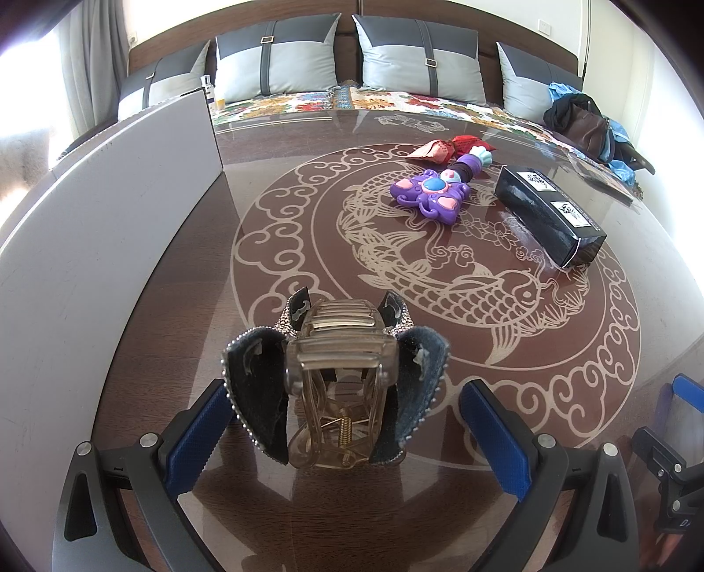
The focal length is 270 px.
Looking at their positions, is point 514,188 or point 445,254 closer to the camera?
point 445,254

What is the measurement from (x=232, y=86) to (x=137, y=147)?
3.576 ft

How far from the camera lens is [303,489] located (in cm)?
8.9

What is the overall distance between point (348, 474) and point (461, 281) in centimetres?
12.1

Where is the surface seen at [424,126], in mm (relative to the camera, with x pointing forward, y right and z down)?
(334, 120, -271)

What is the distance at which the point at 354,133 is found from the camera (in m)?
0.300

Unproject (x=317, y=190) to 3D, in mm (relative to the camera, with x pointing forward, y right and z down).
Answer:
(210, -23, -95)

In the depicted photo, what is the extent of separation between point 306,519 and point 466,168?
25.8 cm

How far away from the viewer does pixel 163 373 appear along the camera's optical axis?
117mm

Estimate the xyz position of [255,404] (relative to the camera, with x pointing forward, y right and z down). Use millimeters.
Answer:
(66, -24, 26)

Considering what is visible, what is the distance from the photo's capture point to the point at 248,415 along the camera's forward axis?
0.205 feet

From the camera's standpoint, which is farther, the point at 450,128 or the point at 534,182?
the point at 450,128

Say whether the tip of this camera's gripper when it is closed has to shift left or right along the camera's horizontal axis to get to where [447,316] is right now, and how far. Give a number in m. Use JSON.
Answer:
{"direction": "right", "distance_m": 0.054}

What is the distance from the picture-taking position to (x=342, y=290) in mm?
148

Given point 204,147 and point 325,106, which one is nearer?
point 204,147

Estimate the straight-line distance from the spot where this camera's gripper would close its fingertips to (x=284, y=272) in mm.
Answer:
70

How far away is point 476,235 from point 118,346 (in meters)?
0.256

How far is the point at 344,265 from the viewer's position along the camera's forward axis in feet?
0.520

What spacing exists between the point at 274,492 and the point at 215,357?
0.234ft

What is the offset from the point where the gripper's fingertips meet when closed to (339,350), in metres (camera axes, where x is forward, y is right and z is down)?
(-0.060, -0.001, -0.023)

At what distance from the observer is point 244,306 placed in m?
0.142

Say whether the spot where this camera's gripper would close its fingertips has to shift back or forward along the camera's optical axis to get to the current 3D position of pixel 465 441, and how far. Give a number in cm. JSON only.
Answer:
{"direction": "back", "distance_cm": 3.2}

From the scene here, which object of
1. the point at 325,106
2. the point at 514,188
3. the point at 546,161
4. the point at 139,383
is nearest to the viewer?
the point at 139,383

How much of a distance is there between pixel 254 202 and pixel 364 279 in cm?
12.2

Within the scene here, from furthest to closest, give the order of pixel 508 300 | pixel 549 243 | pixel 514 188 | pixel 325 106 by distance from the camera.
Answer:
pixel 325 106
pixel 514 188
pixel 549 243
pixel 508 300

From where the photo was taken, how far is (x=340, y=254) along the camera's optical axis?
16.4cm

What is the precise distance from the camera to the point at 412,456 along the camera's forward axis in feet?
0.318
